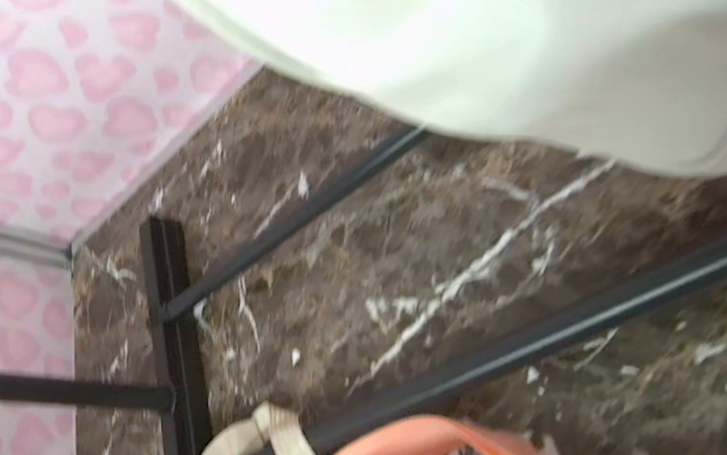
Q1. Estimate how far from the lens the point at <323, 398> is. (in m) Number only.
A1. 0.470

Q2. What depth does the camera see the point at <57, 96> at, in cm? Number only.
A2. 61.8

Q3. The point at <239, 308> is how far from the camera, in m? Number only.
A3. 0.570

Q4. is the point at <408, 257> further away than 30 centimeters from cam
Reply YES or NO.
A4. YES

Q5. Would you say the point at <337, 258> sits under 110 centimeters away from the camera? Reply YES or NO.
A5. YES

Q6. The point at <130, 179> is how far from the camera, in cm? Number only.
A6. 76.2

